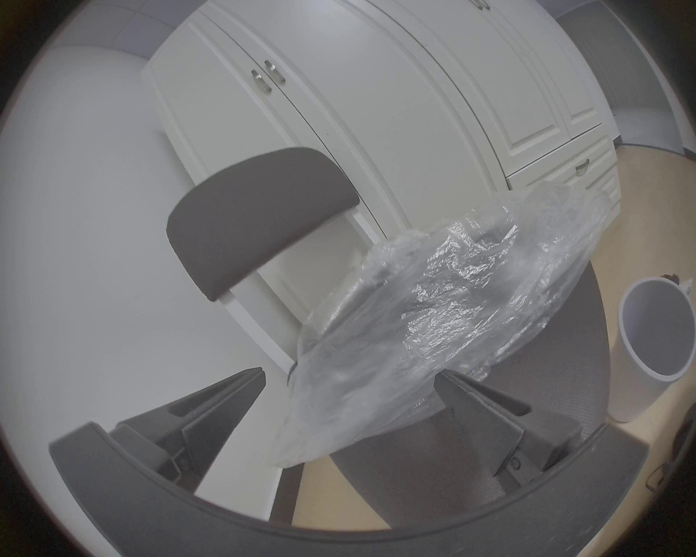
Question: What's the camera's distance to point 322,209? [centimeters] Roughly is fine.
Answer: 37 cm

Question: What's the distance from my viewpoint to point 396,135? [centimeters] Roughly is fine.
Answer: 39 cm

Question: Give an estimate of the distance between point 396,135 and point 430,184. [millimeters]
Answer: 155 mm

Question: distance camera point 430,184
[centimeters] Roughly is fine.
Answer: 44 cm

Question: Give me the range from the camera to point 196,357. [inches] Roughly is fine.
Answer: 18 in

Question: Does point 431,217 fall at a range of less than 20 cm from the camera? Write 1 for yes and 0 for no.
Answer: 0

